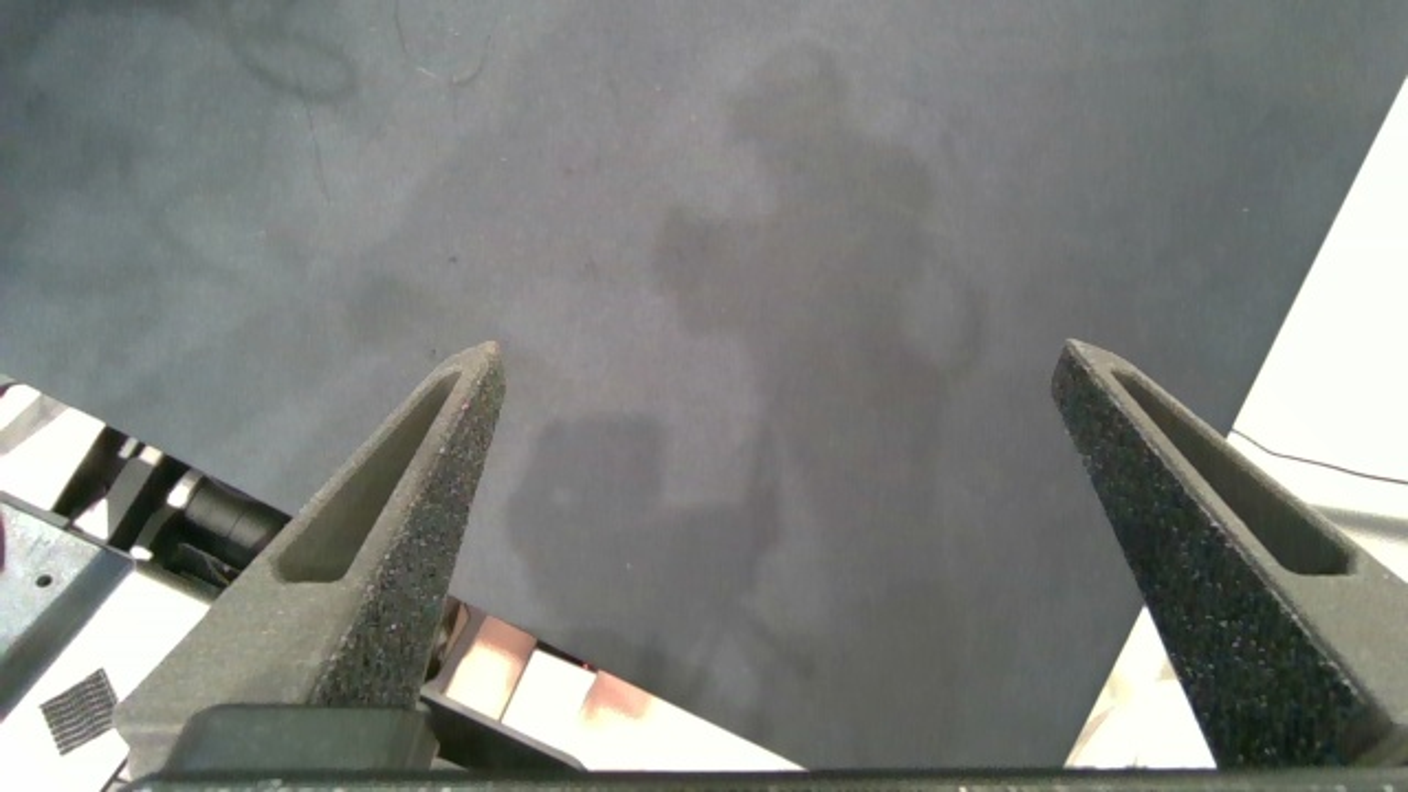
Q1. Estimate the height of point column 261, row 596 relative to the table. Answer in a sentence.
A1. It's 10.9 inches up.

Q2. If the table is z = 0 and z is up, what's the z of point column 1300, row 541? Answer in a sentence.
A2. Its height is 11.1 inches.

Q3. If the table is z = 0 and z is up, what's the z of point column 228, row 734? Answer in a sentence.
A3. Its height is 11.5 inches.

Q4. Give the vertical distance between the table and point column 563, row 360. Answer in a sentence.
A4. It's 0.0 inches up.

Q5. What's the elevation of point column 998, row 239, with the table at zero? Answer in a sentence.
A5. Its height is 0.0 inches.

